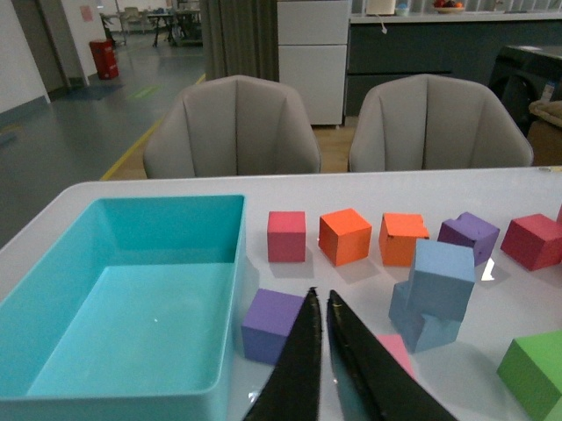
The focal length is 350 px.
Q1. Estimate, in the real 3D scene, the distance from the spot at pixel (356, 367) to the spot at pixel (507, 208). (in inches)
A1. 30.7 inches

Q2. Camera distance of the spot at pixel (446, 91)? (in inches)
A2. 40.2 inches

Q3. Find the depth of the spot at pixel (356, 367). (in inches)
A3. 2.7 inches

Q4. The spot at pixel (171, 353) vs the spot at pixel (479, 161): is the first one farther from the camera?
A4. nope

